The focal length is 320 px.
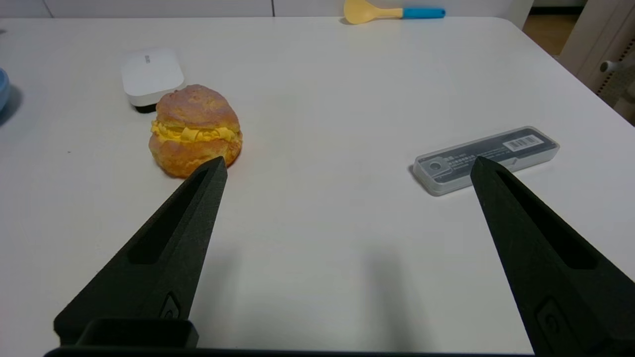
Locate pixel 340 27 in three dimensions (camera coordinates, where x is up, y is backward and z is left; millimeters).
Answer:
(255, -531, -33)

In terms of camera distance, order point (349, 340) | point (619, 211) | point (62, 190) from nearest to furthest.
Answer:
1. point (349, 340)
2. point (619, 211)
3. point (62, 190)

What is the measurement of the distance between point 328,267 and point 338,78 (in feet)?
0.866

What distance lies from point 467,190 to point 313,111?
0.565 ft

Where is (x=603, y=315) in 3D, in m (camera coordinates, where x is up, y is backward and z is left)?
(-0.026, -0.061, -0.054)

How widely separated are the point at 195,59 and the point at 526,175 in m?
0.423

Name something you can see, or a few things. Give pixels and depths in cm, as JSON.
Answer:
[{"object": "grey plastic case", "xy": [463, 162], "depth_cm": 25.7}]

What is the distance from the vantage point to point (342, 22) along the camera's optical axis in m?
0.547

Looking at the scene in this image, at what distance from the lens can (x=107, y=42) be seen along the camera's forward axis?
0.500 metres

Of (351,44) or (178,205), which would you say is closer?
(178,205)

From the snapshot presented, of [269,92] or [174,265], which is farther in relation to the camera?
[269,92]

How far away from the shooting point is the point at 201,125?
0.245 m

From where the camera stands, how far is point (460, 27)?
529 millimetres

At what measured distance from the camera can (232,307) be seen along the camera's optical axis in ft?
0.623

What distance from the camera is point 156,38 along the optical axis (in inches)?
20.03

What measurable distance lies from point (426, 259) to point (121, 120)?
12.85 inches

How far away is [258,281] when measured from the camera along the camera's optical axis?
7.93 inches

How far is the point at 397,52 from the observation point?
454mm
